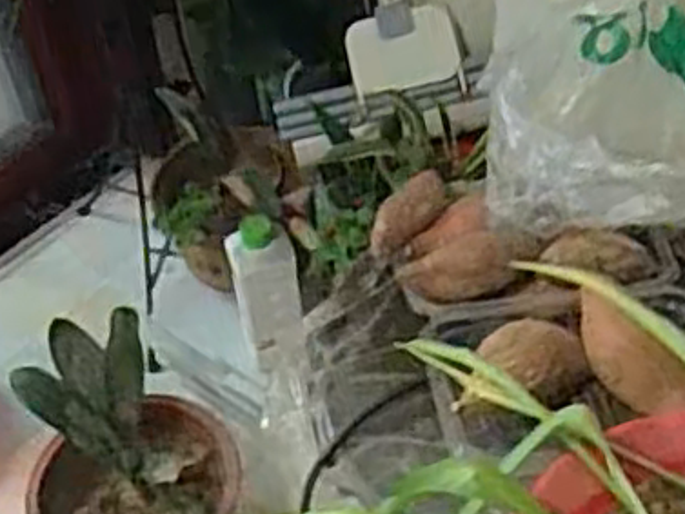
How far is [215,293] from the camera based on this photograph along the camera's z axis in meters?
1.700

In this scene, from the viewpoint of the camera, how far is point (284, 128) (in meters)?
1.537

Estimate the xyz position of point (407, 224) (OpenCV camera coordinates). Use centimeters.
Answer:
(5.9, -3.0, 99.8)

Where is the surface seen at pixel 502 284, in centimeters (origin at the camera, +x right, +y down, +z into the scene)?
(13.6, 2.3, 94.4)

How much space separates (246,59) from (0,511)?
2.764 ft

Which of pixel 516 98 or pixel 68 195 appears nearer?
pixel 516 98

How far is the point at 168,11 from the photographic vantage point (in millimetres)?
1580

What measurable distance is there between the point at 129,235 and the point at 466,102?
2.557 ft

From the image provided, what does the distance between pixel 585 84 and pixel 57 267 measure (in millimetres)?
1202

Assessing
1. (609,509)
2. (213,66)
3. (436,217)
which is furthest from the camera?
(213,66)

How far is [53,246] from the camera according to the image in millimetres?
1925

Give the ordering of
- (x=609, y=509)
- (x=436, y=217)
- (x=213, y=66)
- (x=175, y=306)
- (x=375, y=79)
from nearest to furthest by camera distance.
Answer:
(x=609, y=509), (x=436, y=217), (x=375, y=79), (x=175, y=306), (x=213, y=66)

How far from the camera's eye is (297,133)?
4.995ft

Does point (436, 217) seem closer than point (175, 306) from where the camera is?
Yes

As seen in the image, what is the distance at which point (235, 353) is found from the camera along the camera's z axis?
5.122 feet

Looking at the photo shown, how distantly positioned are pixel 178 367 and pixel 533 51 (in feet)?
2.899

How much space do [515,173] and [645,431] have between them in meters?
0.429

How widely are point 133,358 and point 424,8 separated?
58.8cm

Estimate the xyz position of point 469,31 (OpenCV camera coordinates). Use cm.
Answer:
(16.4, -29.0, 141.2)

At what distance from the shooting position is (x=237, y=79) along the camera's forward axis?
77.49 inches

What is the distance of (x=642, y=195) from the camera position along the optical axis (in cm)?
85.1

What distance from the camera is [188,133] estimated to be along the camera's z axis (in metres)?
1.664
